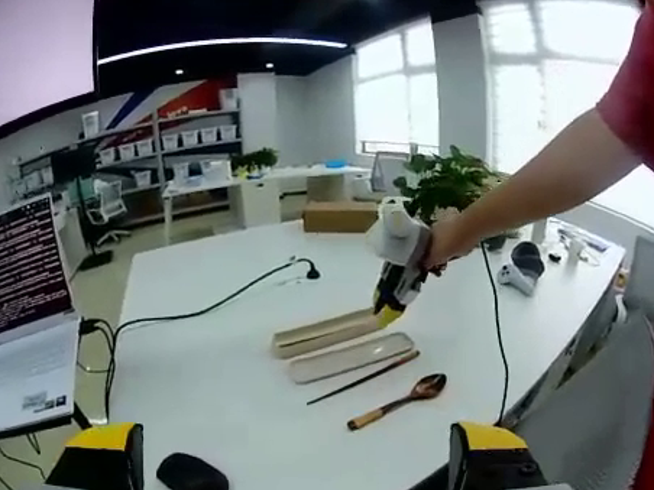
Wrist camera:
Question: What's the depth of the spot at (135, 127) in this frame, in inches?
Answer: about 153.3 inches

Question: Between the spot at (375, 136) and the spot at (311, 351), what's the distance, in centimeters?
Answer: about 396.4 centimeters

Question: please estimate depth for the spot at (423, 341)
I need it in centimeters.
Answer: about 54.4 centimeters

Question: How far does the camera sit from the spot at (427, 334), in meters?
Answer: about 0.564 meters

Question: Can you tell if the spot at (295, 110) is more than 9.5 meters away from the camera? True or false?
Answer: false

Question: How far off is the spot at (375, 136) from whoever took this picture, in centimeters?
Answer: about 404.5 centimeters

